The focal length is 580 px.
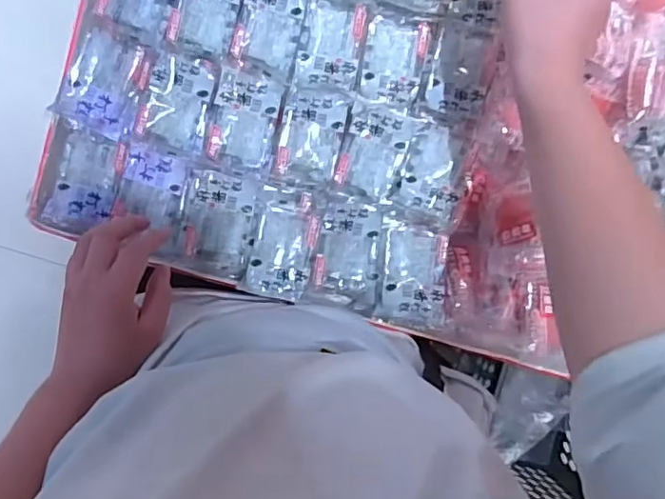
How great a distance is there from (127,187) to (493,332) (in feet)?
1.356

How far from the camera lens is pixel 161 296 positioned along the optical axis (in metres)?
0.469

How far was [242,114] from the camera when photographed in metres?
0.560

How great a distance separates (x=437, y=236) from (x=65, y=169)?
37.9 cm

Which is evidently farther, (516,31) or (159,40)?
(159,40)

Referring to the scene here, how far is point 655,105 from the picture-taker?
0.582 metres

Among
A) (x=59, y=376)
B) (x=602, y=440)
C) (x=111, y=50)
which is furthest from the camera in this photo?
(x=111, y=50)

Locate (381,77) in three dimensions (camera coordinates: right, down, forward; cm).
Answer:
(4.7, -17.2, 58.2)

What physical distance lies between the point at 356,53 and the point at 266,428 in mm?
402

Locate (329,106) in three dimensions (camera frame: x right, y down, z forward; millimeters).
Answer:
(-5, -142, 570)

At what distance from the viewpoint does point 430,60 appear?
583 mm

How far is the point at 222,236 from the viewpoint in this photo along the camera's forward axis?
1.848ft

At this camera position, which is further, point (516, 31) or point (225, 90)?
point (225, 90)

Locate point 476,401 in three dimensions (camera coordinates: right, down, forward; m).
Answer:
(0.130, 0.140, 0.562)

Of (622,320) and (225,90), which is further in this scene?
(225,90)

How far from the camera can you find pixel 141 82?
0.557m

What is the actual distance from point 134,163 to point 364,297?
272mm

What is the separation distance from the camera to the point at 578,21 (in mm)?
431

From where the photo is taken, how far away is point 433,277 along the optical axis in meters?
0.594

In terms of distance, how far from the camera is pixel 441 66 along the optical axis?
1.909 feet

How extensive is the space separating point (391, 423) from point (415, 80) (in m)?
0.359

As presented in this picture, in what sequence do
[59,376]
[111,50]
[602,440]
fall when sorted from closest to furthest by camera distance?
1. [602,440]
2. [59,376]
3. [111,50]

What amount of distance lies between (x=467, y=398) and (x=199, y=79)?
396 millimetres
